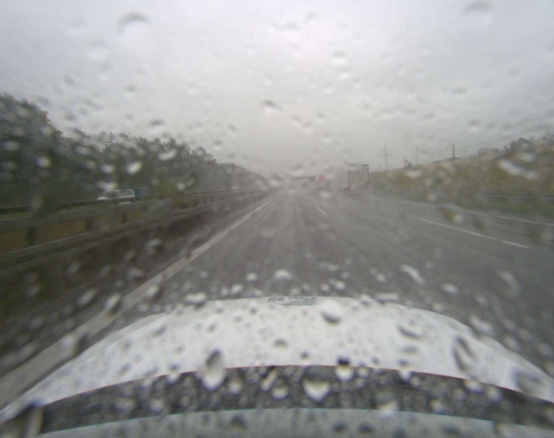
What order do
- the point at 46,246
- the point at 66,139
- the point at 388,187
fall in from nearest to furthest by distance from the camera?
the point at 46,246
the point at 388,187
the point at 66,139

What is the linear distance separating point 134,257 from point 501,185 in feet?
85.5

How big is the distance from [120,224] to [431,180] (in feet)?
111

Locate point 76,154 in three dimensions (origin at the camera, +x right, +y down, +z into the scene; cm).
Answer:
(-2874, -945, 4369)

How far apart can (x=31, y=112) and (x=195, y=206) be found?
118 ft

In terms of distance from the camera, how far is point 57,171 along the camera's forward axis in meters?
38.4

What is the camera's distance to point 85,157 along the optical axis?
44.1 metres

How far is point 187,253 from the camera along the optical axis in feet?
23.0

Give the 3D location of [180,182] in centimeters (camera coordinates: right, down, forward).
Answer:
(-371, -146, 1173)

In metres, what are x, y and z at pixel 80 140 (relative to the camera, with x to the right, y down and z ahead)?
(-30.94, -12.49, 47.71)

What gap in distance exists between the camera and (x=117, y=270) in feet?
20.2

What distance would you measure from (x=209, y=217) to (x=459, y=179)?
89.2 ft

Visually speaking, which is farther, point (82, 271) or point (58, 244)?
point (82, 271)

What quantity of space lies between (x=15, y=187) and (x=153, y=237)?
114 feet

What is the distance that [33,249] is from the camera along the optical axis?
15.4 ft

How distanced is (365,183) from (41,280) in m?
35.0

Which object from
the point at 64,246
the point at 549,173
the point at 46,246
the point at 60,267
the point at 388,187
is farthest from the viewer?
the point at 388,187

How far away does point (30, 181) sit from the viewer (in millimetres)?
34816

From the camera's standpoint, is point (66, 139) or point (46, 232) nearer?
point (46, 232)

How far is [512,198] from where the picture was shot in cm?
1676

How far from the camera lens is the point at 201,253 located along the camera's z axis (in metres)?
7.09

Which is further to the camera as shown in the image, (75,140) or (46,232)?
(75,140)

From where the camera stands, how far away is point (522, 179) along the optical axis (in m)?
21.4
